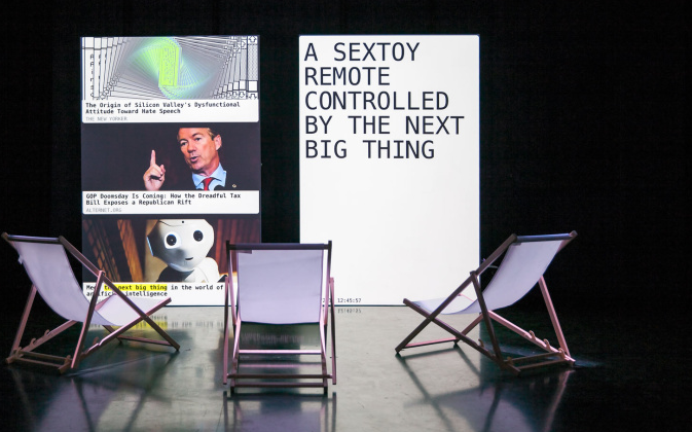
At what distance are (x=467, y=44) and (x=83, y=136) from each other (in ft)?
11.7

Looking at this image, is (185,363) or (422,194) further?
(422,194)

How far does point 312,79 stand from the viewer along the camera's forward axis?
567 centimetres

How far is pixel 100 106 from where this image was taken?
549cm

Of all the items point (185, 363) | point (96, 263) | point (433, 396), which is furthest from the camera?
point (96, 263)

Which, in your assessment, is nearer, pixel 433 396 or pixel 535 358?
pixel 433 396

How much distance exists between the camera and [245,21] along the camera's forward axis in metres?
5.72

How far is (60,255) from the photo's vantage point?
3.26 m

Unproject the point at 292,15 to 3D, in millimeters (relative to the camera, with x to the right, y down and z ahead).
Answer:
(-497, -1856, 5738)

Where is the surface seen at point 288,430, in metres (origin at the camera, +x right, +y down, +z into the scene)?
(-0.24, 0.89, 2.55)

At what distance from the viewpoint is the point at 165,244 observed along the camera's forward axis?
5.47 m

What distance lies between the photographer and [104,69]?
18.1ft

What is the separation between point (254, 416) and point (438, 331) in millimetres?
2068

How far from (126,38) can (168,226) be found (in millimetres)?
1736

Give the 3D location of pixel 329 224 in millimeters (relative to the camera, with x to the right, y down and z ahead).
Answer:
(-150, 80, 5611)

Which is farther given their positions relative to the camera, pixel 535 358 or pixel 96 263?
pixel 96 263

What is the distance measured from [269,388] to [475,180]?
318 centimetres

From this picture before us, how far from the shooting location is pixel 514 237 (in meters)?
3.23

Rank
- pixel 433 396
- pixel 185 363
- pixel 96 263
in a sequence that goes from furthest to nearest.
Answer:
pixel 96 263 → pixel 185 363 → pixel 433 396

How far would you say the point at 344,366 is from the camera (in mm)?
3551

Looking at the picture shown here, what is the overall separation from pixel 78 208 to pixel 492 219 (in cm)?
388

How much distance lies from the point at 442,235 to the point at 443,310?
1.84 metres

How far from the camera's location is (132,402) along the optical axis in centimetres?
288
